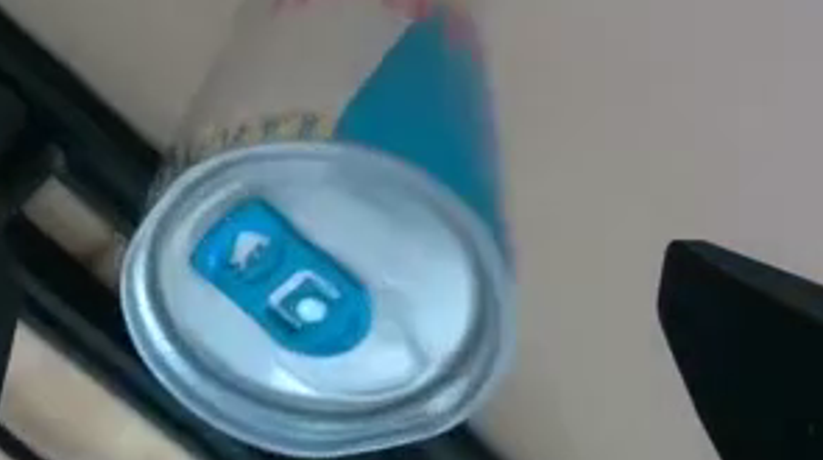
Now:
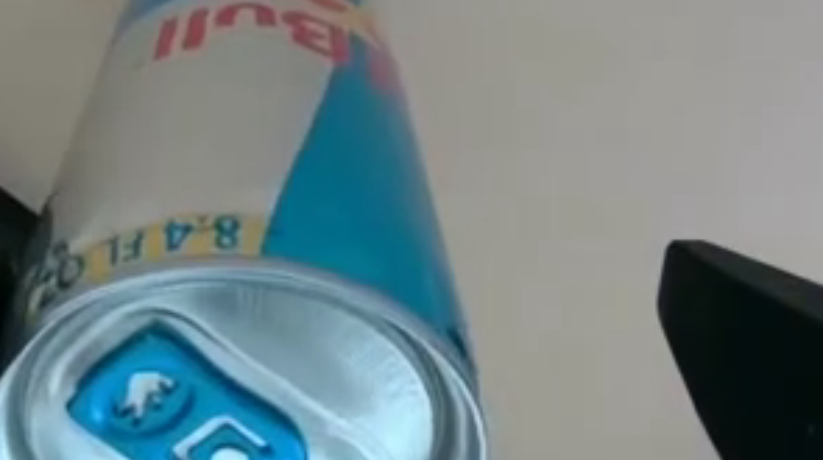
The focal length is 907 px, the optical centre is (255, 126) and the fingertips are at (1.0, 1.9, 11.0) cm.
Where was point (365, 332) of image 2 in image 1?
[419, 214]
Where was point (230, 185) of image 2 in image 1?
[314, 91]
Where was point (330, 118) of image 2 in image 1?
[401, 57]
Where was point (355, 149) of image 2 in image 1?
[423, 82]
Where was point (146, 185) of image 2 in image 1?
[254, 92]
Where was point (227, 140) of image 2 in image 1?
[317, 62]
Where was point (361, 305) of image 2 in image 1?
[413, 186]
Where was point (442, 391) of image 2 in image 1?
[478, 268]
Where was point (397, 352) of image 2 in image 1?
[444, 231]
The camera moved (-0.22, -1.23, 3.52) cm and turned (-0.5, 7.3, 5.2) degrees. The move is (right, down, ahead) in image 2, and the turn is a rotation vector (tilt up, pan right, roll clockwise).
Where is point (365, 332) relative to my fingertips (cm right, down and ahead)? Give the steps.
Match in image 1: (419, 214)
Lens distortion: small
Without the rotation = (419, 214) rotated by (0.5, -7.3, -5.2) degrees = (309, 195)
Shift in y = 195 - 332 = -137 px
Pixels from centre = 195 - 126 = 69 px
Depth = (focal length * move down - pixels from centre * move ahead) / shift = (907 * (-1.23) - 69 * 3.52) / (-137) = (-1115.61 - 242.88) / (-137) = -1358.49 / (-137) = 9.9 cm
Right of the camera = (x - centre x) * depth / focal length = (365 - 255) * 9.9 / 907 = 1.2 cm
Down from the camera = (y - centre y) * depth / focal length = (332 - 126) * 9.9 / 907 = 2.2 cm
From the fingertips = (right, down, depth) - fingertips = (1.2, 2.2, 9.9) - (1.0, 1.9, 11.0) = (0.2, 0.3, -1.1) cm
Is that point where the fingertips would close? yes
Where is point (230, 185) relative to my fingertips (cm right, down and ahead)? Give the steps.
Match in image 1: (314, 91)
Lens distortion: small
Without the rotation = (314, 91) rotated by (0.5, -7.3, -5.2) degrees = (195, 83)
Shift in y = 83 - 185 = -102 px
Pixels from centre = 83 - 126 = -43 px
Depth = (focal length * move down - pixels from centre * move ahead) / shift = (907 * (-1.23) - (-43) * 3.52) / (-102) = (-1115.61 - (-151.36)) / (-102) = -964.25 / (-102) = 9.5 cm
Right of the camera = (x - centre x) * depth / focal length = (230 - 255) * 9.5 / 907 = -0.3 cm
Down from the camera = (y - centre y) * depth / focal length = (185 - 126) * 9.5 / 907 = 0.6 cm
From the fingertips = (right, down, depth) - fingertips = (-0.3, 0.6, 9.5) - (1.0, 1.9, 11.0) = (-1.3, -1.3, -1.5) cm
Is that point where the fingertips would close? maybe
